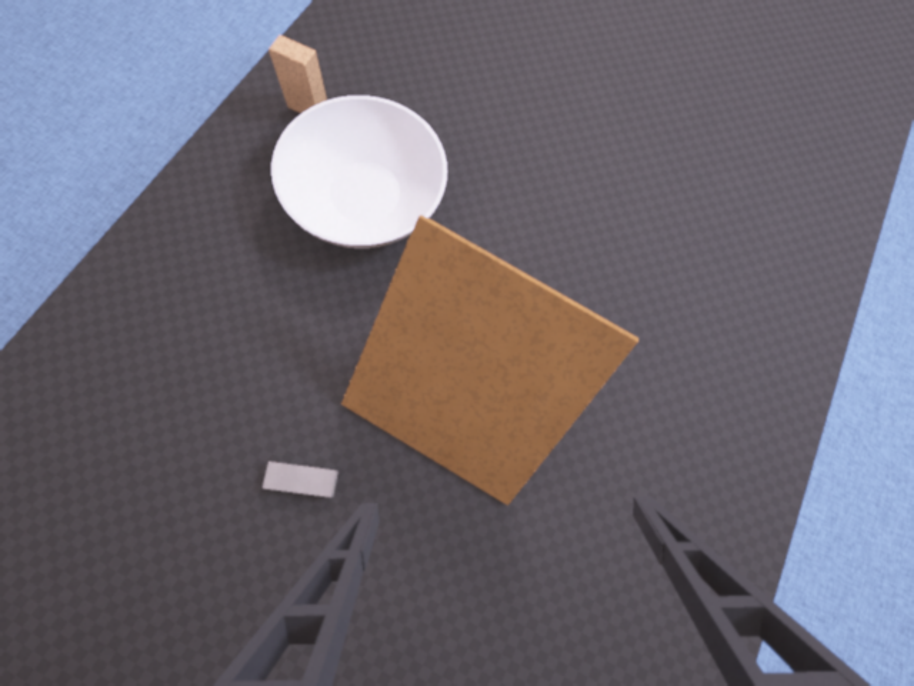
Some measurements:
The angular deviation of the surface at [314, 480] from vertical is 90°.
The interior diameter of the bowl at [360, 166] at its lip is 14cm.
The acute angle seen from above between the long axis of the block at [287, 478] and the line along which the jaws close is 9°.
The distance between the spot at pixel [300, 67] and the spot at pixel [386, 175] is 11cm.
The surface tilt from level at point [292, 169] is 47°.
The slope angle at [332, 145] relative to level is 33°.
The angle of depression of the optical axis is 73°.
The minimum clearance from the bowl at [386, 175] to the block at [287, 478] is 18cm.
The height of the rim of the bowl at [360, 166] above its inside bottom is 4cm.
